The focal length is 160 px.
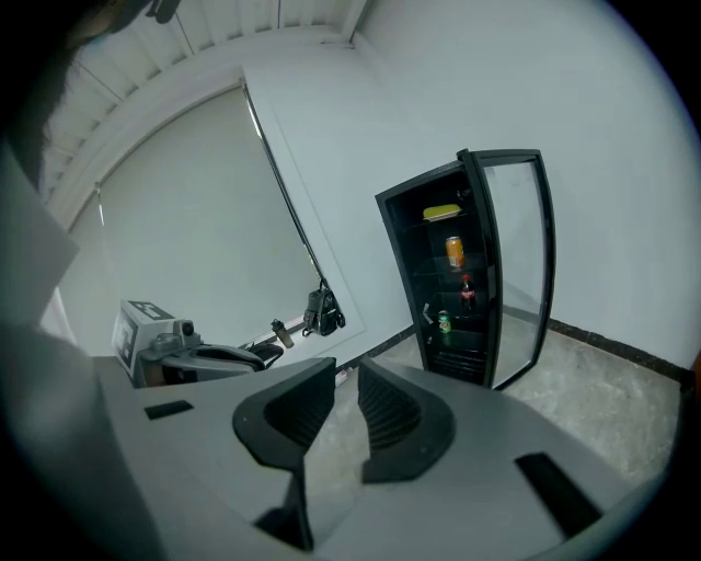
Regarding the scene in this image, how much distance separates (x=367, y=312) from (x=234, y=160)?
1467mm

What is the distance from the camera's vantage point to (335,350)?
115.6 centimetres

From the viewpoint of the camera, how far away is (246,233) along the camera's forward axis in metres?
1.04

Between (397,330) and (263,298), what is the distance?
1065mm

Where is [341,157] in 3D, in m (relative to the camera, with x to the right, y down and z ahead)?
(-0.064, -0.774, 0.920)

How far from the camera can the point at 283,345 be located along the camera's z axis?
111.1 centimetres

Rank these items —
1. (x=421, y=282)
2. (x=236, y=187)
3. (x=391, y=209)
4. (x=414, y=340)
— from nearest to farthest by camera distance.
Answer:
1. (x=391, y=209)
2. (x=421, y=282)
3. (x=236, y=187)
4. (x=414, y=340)

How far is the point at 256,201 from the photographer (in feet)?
3.31

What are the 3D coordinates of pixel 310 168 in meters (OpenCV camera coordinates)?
(-0.250, -0.677, 0.894)

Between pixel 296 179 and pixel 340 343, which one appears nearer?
pixel 296 179

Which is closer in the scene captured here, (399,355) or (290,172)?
(290,172)

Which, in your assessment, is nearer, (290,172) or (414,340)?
(290,172)

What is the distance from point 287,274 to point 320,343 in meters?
0.55

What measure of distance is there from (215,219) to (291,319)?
944 millimetres

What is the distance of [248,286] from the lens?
43.73 inches

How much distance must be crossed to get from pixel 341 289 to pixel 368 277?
0.20 meters

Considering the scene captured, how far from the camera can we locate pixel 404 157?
1.02 meters

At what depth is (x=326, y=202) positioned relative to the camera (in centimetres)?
96.2

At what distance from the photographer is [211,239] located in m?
0.96

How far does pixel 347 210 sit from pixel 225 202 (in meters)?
0.87

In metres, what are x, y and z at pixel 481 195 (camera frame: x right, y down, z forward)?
(0.355, -0.226, 0.355)

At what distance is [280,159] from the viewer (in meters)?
0.84

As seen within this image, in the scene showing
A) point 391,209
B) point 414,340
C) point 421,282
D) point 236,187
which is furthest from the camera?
point 414,340
